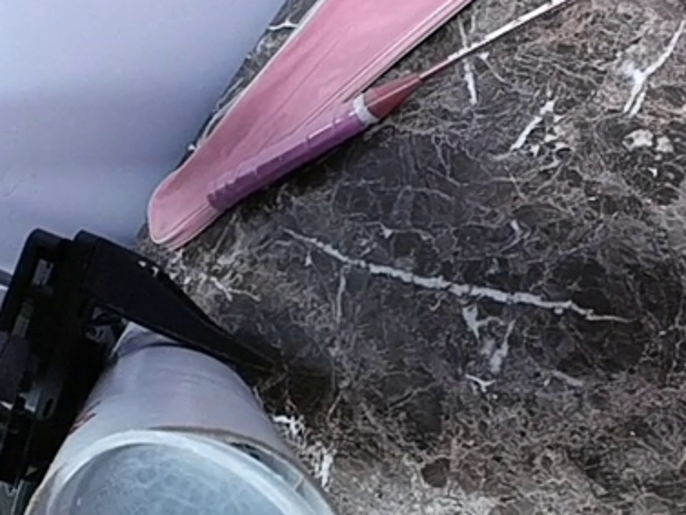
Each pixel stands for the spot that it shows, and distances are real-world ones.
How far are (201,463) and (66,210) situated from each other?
2.157 feet

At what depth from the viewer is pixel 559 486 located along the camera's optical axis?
9.90 inches

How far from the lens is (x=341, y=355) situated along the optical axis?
1.248ft

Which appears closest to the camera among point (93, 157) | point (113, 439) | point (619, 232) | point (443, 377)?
point (113, 439)

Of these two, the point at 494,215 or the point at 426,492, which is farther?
the point at 494,215

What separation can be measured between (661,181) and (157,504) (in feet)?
0.886

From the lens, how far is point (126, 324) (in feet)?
0.833

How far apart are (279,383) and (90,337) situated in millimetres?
188

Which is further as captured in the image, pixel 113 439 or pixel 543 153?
pixel 543 153

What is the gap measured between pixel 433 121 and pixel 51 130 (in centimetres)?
45.0

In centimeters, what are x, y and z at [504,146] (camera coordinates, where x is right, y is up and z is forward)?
(9.5, 6.6, 35.7)

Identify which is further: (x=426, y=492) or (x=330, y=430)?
(x=330, y=430)

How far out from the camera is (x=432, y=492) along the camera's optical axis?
0.296 m

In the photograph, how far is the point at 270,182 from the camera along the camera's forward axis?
50.6cm

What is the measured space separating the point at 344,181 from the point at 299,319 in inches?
4.18

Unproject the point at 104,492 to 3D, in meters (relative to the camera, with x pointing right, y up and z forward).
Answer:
(-0.044, -0.042, 0.103)

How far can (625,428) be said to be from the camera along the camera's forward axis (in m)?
0.242

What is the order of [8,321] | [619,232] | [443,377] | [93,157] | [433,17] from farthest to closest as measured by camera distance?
[93,157]
[433,17]
[443,377]
[619,232]
[8,321]

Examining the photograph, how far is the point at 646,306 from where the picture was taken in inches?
10.15

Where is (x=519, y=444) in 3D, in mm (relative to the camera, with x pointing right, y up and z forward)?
(83, -87, 274)

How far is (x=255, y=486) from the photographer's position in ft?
0.324

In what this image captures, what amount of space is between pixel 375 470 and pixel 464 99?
240 mm

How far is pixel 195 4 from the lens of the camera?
0.672 meters
